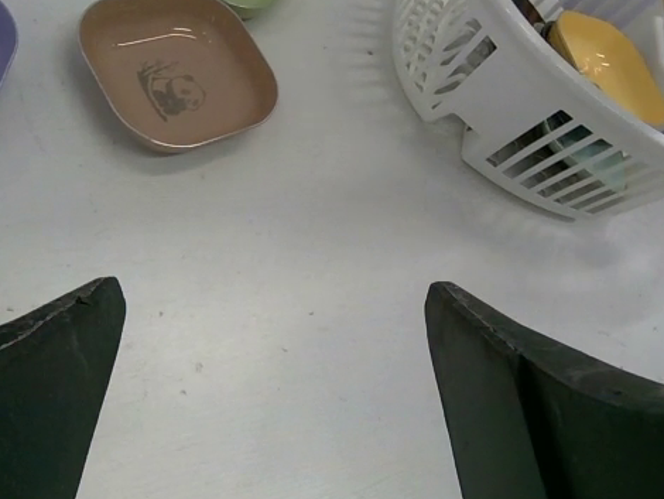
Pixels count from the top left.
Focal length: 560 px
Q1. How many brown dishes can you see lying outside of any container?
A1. One

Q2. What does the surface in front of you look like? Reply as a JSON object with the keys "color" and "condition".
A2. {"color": "white", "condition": "scattered with small specks"}

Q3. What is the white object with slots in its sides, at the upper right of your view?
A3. A plastic basket

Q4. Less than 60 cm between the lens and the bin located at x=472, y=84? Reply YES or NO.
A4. YES

